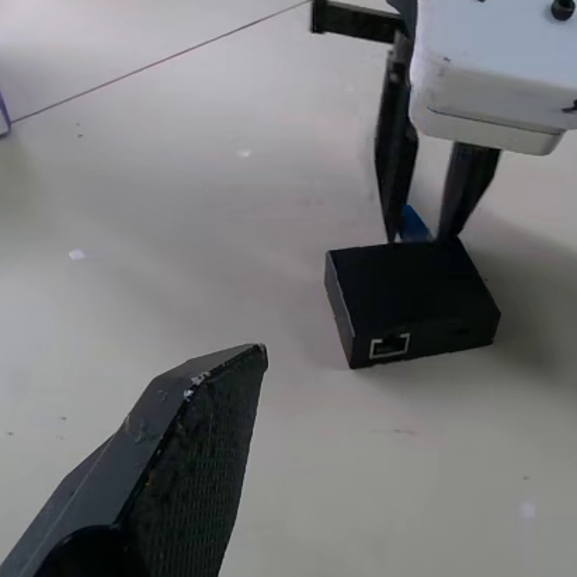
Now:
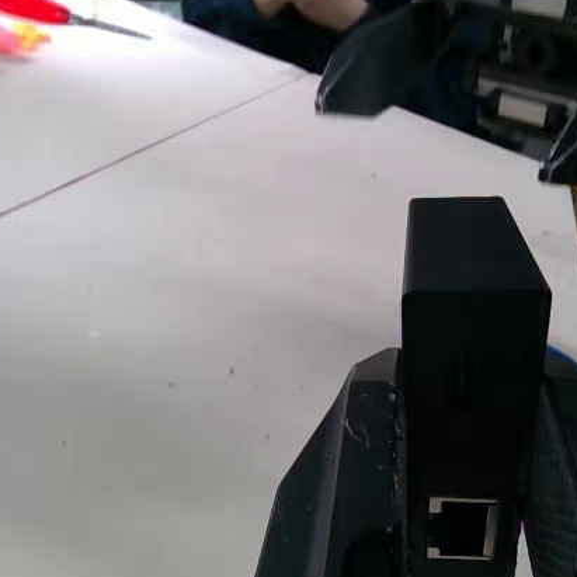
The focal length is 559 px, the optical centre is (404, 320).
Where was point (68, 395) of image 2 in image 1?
[210, 199]
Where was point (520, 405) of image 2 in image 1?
on the gripper
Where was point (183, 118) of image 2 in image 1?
out of view
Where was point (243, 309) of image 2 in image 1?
hidden
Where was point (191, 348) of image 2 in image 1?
[333, 170]
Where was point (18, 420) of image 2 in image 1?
[165, 215]
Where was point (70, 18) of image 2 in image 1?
out of view
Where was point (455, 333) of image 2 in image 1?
moved
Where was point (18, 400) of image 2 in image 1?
[168, 199]
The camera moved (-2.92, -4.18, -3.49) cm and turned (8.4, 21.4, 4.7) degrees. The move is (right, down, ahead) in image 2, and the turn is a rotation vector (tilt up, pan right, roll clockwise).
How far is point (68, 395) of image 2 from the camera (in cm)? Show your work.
In image 1: (210, 199)
Lens distortion: small
Corrected for the turn = (210, 199) rotated by (-8.4, -21.4, -4.7) degrees = (-75, 294)
Parallax in x = -75 - 68 = -143 px
Pixels from centre = -75 - 404 = -479 px
Depth = (focal length * move right - pixels from centre * move ahead) / parallax = (559 * (-2.92) - (-479) * (-3.49)) / (-143) = (-1632.28 - 1671.71) / (-143) = -3303.99 / (-143) = 23.1 cm
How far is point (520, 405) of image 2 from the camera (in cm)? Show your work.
In image 1: it moves with the camera, so can't triangulate
Depth: about 7.9 cm
